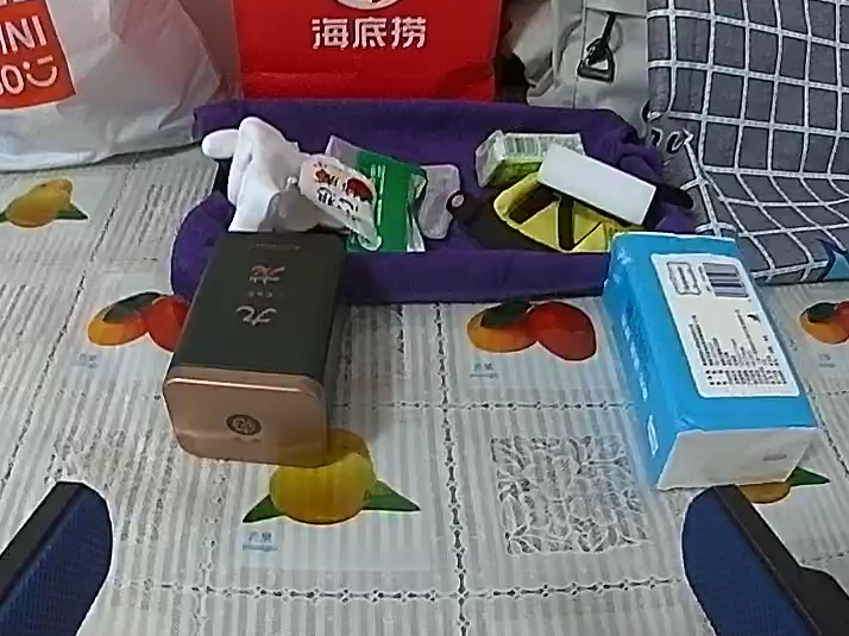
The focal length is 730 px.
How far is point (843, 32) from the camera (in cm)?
56.9
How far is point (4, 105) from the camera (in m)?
0.516
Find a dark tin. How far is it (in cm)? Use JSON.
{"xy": [261, 348], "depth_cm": 35.9}
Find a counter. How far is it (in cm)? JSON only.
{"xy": [362, 602], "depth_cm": 32.3}
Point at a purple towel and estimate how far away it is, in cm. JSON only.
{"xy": [409, 263], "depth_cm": 45.9}
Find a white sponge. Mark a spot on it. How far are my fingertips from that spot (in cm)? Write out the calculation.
Where the fingertips would meet: at (396, 478), depth ≈ 13.1 cm
White sponge: at (592, 187), depth ≈ 48.8 cm
Forward = object depth - fingertip depth = 48.8 - 13.1 = 35.7 cm
Right of the fingertips ≈ 13.4 cm
Down from the fingertips ≈ -10.4 cm
Straight-line distance = √(forward² + right² + down²) = √(35.7² + 13.4² + (-10.4)²) = 39.5 cm
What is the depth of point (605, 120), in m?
0.614
